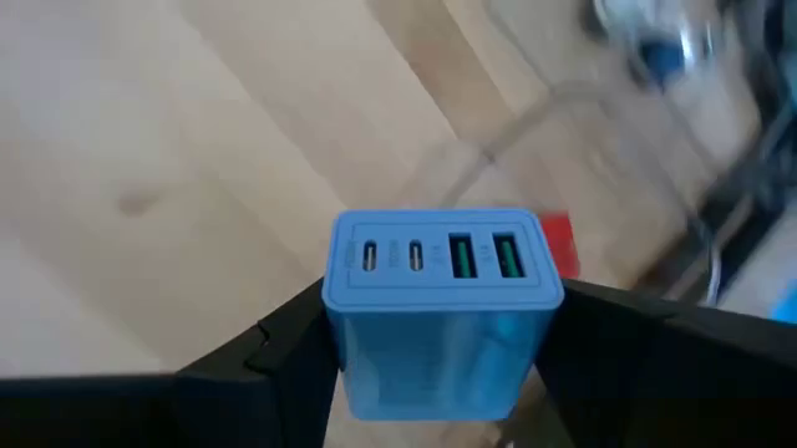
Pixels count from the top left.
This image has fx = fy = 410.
The z-distance from the camera to the light-blue charger block is 7cm.
The light-blue charger block has a width of 4cm.
